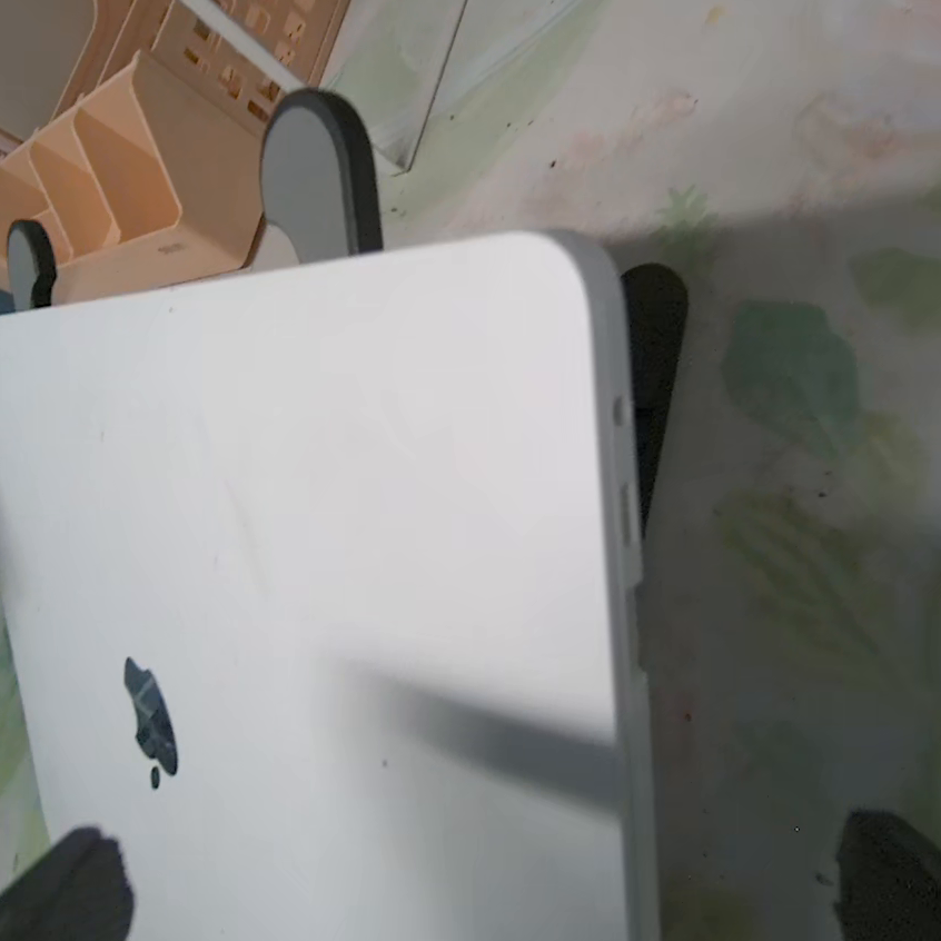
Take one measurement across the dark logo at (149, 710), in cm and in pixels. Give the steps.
Actual span ≈ 2.9 cm
Edges: (141, 666), (162, 773)
Apparent span = sqrt((162 - 141)^2 + (773 - 666)^2) = 109 px
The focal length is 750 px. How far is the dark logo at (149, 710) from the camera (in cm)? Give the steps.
Distance from the camera = focal length * actual span / apparent span = 750 * 2.9 / 109 = 20.0 cm
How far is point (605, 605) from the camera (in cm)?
8.1
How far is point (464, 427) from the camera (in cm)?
9.4
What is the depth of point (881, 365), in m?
0.18
